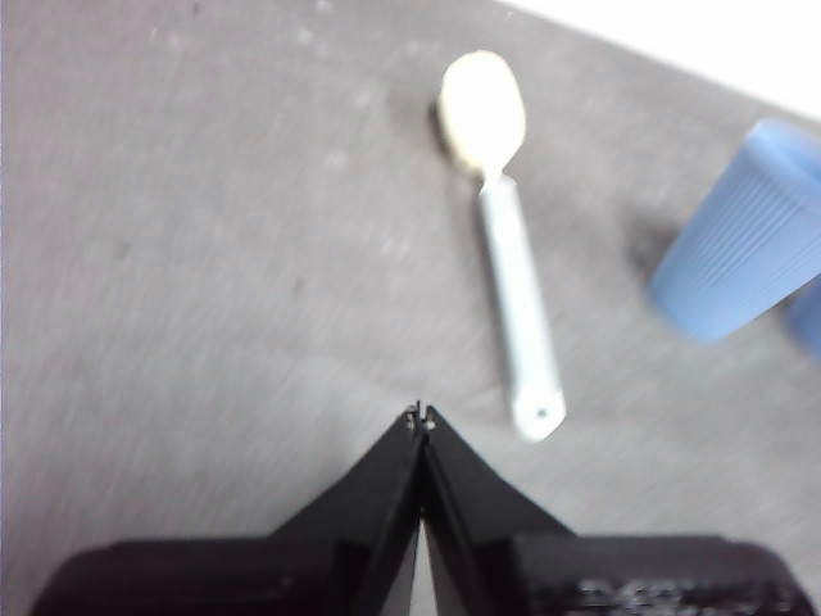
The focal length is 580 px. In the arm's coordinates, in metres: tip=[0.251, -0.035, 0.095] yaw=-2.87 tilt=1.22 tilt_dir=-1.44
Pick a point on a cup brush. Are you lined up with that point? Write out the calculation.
Cup brush: pixel (502, 230)
Spot straight below the gripper: (329, 574)
Error right in the picture ≈ 0.069 m
Error up in the picture ≈ 0.186 m
Picture right, in the arm's axes = (cos(yaw), sin(yaw)) = (cos(-2.87), sin(-2.87)) = (-0.963, -0.268)
Picture up, in the arm's axes = (-sin(yaw), cos(yaw)) = (0.268, -0.963)
Move = error right · picture right + error up · picture up = 0.069 · (-0.963, -0.268) + 0.186 · (0.268, -0.963) = (-0.017, -0.198) m
Goal = tip + move = (0.251, -0.035) + (-0.017, -0.198) = (0.234, -0.233) m
Distance to move = √((-0.017)² + (-0.198)²) = 0.199 m
Lined up (within 0.02 m)? 0.199 ≥ 0.02, so no
